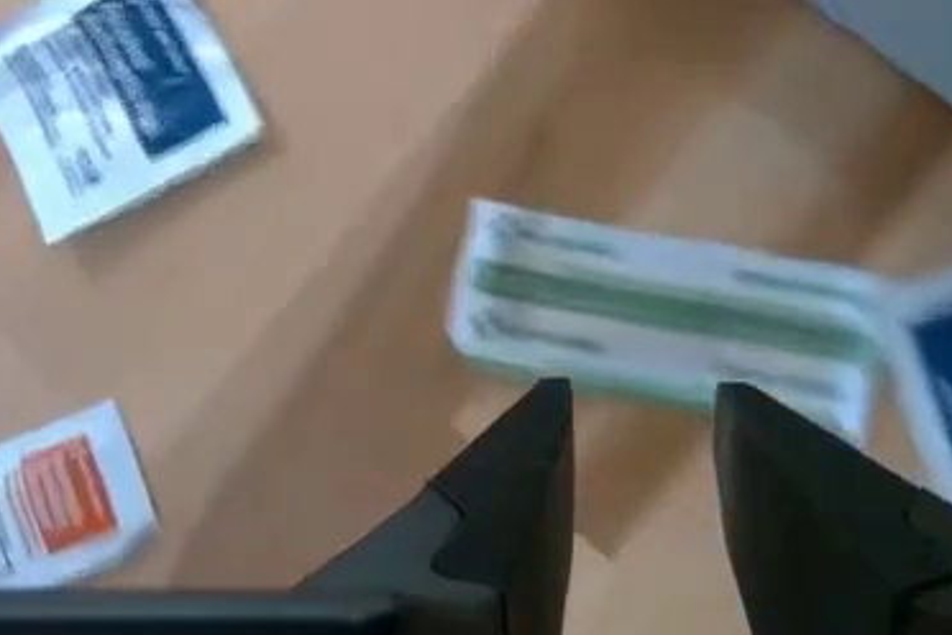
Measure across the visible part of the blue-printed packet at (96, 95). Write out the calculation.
True size ≈ 5.0 cm
Endpoints: (7, 141), (215, 36)
Apparent size = √((215 − 7)² + (141 − 36)²) = 233 px
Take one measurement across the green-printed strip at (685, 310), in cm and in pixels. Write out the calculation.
True size ≈ 8.5 cm
Endpoints: (475, 271), (873, 346)
Apparent size = √((873 − 475)² + (346 − 271)²) = 405 px
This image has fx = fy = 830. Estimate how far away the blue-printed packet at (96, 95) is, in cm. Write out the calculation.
Depth = focal length × true size ÷ apparent size = 830 × 5.0 ÷ 233 = 17.8 cm
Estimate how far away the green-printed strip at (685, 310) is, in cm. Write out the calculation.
Depth = focal length × true size ÷ apparent size = 830 × 8.5 ÷ 405 = 17.4 cm
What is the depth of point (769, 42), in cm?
17.5
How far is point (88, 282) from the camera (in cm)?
17.7
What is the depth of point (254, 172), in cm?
17.7
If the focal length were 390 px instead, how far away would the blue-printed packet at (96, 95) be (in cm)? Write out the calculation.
Depth = focal length × true size ÷ apparent size = 390 × 5.0 ÷ 233 = 8.4 cm
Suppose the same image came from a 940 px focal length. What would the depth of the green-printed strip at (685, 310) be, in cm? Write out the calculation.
Depth = focal length × true size ÷ apparent size = 940 × 8.5 ÷ 405 = 19.7 cm
